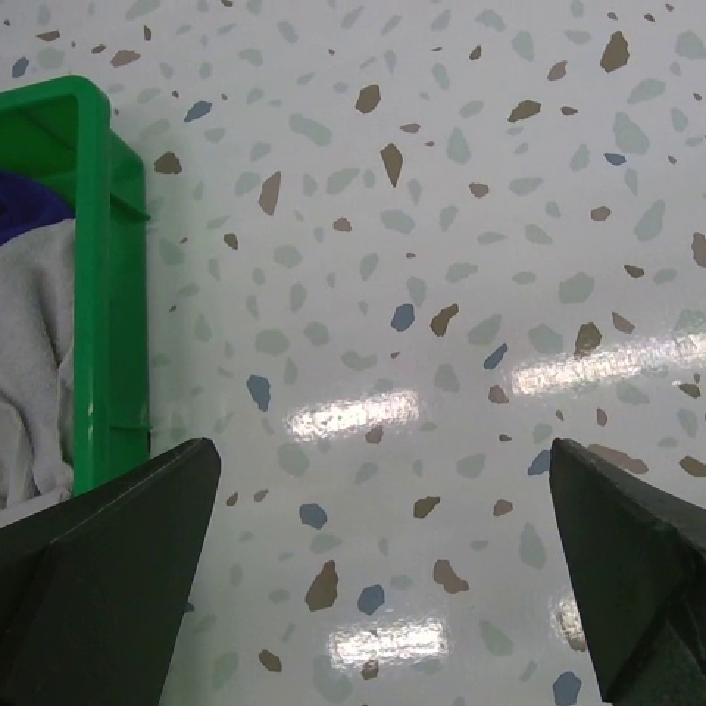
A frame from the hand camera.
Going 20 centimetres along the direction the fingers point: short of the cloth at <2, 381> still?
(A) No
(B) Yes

A

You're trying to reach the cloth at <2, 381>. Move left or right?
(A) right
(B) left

B

